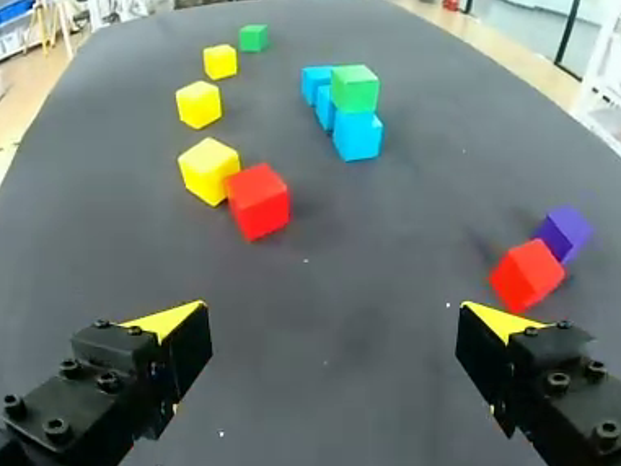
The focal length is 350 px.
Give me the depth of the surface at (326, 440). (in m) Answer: 0.136 meters
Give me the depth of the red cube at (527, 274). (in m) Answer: 0.158 meters
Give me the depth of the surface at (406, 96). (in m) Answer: 0.329 meters
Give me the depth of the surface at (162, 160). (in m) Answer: 0.261 meters
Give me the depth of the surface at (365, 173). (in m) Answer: 0.249 meters
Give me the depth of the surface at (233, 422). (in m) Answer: 0.141 meters
